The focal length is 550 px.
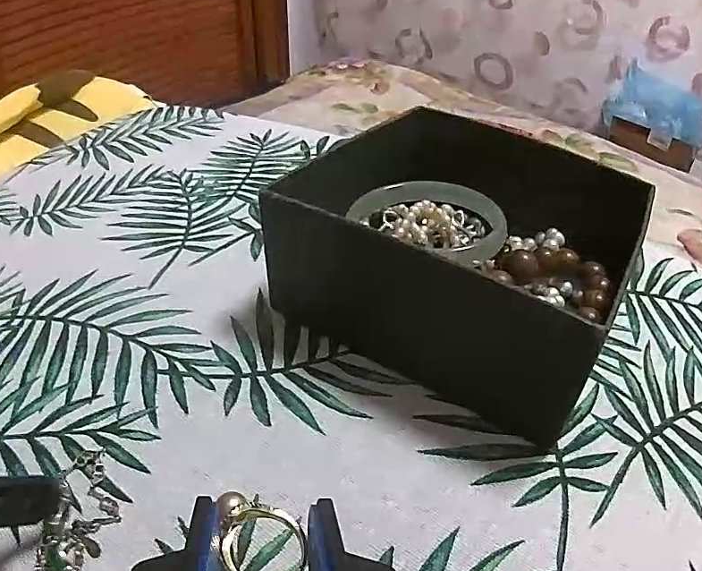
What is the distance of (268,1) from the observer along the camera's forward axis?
1336 mm

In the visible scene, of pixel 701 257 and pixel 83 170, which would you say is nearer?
pixel 83 170

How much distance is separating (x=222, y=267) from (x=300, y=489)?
0.417 feet

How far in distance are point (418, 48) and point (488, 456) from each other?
216.5 cm

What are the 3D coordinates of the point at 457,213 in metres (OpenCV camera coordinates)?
(0.051, -0.035, 0.258)

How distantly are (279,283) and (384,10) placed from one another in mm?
2148

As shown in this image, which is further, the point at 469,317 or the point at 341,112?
the point at 341,112

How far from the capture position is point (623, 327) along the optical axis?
23.5 cm

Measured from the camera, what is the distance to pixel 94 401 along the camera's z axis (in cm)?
18.8

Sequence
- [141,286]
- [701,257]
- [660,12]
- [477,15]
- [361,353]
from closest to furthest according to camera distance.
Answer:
1. [361,353]
2. [141,286]
3. [701,257]
4. [660,12]
5. [477,15]

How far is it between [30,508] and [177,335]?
10.2cm

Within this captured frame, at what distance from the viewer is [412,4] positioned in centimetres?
197.7

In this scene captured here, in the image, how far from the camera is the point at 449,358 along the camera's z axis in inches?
7.28

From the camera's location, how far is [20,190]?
0.34 meters

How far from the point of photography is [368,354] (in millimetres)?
209

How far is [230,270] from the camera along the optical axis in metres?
0.26

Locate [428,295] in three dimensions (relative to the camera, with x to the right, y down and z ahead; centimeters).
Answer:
(2.5, 0.3, 17.7)
